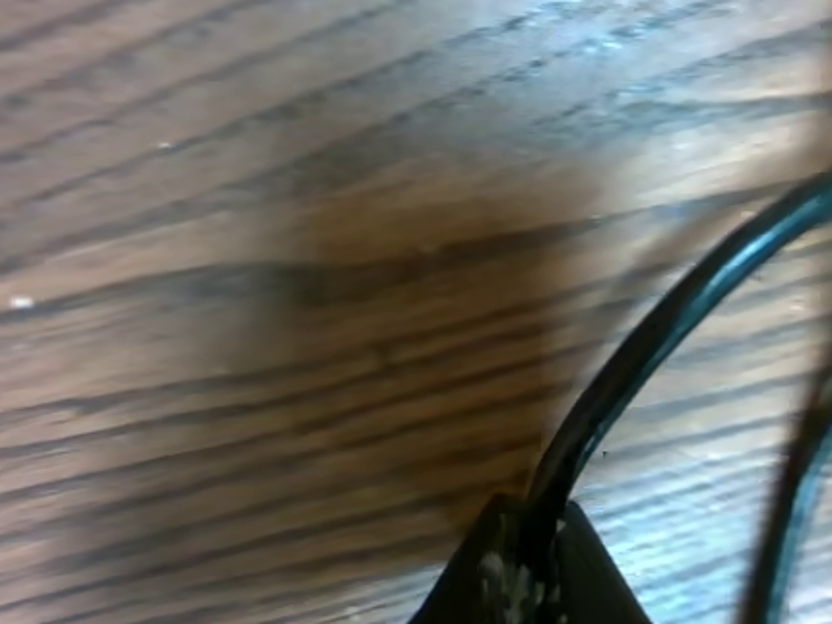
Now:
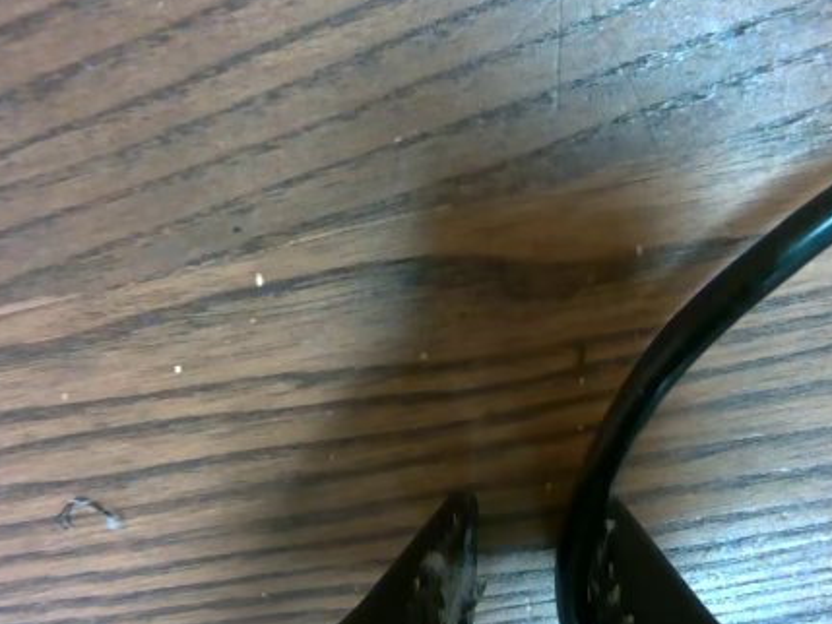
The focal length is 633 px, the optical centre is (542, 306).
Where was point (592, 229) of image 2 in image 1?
[381, 230]
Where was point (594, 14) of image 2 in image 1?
[363, 10]
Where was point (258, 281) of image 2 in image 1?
[22, 303]
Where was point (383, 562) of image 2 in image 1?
[196, 588]
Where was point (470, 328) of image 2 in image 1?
[264, 338]
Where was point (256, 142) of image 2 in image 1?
[2, 152]
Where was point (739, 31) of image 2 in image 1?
[511, 26]
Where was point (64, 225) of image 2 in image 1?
out of view
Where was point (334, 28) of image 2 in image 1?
[79, 26]
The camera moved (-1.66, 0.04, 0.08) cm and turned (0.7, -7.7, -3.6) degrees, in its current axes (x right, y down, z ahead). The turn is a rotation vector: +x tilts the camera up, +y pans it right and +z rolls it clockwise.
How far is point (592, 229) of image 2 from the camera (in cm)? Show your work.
In image 1: (381, 230)
Lens distortion: small
Without the rotation = (381, 230) rotated by (-0.7, 7.7, 3.6) degrees = (474, 232)
Parallax in x = 474 - 592 = -118 px
Pixels from centre = 474 - 542 = -68 px
Depth = (focal length * move right - pixels from centre * move ahead) / parallax = (633 * (-1.66) - (-68) * 0.08) / (-118) = (-1050.78 - (-5.44)) / (-118) = -1045.34 / (-118) = 8.9 cm
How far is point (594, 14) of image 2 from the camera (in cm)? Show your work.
In image 1: (363, 10)
Lens distortion: small
Without the rotation = (363, 10) rotated by (-0.7, 7.7, 3.6) degrees = (471, 19)
Parallax in x = 471 - 594 = -123 px
Pixels from centre = 471 - 542 = -71 px
Depth = (focal length * move right - pixels from centre * move ahead) / parallax = (633 * (-1.66) - (-71) * 0.08) / (-123) = (-1050.78 - (-5.68)) / (-123) = -1045.1 / (-123) = 8.5 cm
